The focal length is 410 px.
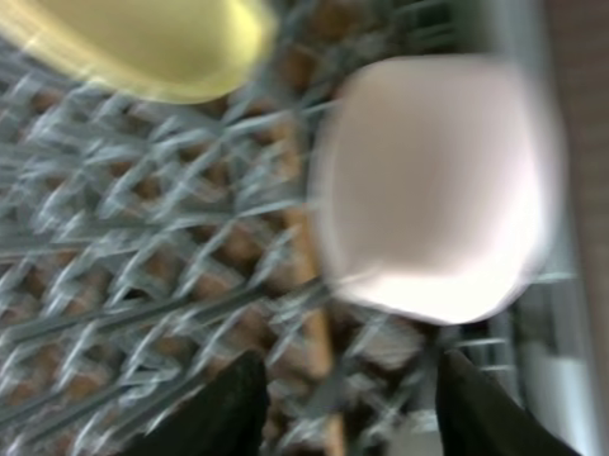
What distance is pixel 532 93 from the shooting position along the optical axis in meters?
0.135

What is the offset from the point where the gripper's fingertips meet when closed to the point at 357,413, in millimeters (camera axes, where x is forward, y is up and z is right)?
(158, -82, 24)

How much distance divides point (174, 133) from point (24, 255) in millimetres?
146

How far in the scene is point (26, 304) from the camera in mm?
318

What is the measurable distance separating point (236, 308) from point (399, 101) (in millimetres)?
179

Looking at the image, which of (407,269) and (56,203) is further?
(56,203)

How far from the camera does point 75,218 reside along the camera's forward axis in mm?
300

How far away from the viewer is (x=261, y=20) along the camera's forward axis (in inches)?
8.87

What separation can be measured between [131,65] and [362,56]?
5.14 inches

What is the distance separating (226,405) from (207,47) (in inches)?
7.28

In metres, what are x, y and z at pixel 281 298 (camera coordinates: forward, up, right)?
(0.263, -0.044, -0.014)

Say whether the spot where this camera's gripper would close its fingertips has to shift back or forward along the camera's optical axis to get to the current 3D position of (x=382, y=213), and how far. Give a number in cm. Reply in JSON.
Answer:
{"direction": "forward", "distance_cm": 4.7}

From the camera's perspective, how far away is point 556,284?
14.4cm

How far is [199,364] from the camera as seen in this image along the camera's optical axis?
0.278 metres

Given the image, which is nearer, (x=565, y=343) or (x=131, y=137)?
(x=565, y=343)

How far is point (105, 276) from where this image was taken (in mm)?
298

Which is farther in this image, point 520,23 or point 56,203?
point 56,203

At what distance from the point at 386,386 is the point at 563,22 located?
0.791 ft

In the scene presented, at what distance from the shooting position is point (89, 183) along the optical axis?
0.298 metres

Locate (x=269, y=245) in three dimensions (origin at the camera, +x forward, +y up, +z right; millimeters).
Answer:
(264, -11, -21)

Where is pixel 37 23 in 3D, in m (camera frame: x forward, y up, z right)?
(0.141, 0.066, -0.086)

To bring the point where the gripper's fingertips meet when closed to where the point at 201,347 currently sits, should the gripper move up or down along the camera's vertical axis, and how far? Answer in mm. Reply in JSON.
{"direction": "down", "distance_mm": 45}

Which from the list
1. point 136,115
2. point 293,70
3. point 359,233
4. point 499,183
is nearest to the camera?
point 499,183

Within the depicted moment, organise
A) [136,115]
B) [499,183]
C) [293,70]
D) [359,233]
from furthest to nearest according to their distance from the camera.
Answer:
[136,115] → [293,70] → [359,233] → [499,183]

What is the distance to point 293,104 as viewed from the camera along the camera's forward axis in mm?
254

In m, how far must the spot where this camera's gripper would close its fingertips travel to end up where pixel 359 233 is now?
0.061

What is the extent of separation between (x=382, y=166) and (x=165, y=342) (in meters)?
0.210
